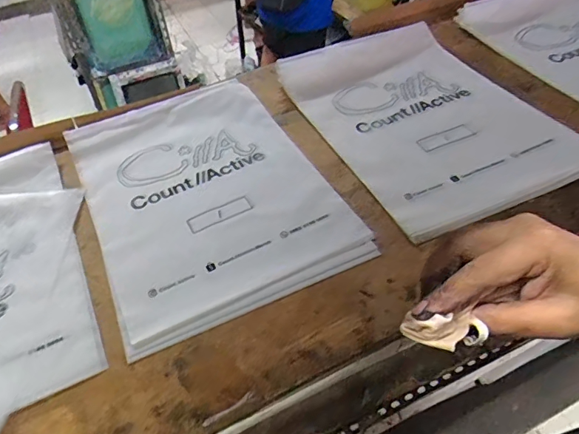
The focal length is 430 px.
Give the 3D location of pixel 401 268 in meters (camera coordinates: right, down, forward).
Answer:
(0.112, 0.052, 0.448)

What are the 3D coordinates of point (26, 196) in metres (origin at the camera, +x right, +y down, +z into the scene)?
(-0.335, -0.026, 0.523)

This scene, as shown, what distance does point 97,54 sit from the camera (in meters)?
2.147

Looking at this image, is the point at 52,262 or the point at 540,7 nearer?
the point at 52,262

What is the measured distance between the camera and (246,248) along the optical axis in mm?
465

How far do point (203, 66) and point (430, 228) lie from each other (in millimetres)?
2547

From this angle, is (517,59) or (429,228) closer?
(429,228)

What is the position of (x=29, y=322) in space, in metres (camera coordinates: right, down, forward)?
(-0.257, 0.104, 0.406)

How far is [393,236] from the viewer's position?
18.60 inches

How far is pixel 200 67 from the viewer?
2704 mm

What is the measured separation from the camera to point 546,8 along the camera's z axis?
0.801m

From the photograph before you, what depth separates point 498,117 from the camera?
59.2 cm

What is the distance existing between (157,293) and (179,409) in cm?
11.9

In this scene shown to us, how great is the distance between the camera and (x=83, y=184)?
532mm

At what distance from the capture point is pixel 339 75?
707 millimetres

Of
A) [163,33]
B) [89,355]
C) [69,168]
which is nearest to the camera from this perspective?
[89,355]

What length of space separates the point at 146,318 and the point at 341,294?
192 millimetres

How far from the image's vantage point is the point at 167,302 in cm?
42.2

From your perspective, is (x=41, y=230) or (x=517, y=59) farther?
(x=517, y=59)

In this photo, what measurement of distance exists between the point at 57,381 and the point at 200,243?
189 millimetres

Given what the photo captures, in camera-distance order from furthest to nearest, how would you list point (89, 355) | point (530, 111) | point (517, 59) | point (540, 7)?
point (540, 7) > point (517, 59) > point (530, 111) > point (89, 355)

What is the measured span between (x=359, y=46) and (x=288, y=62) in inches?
4.54

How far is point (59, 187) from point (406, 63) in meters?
0.541
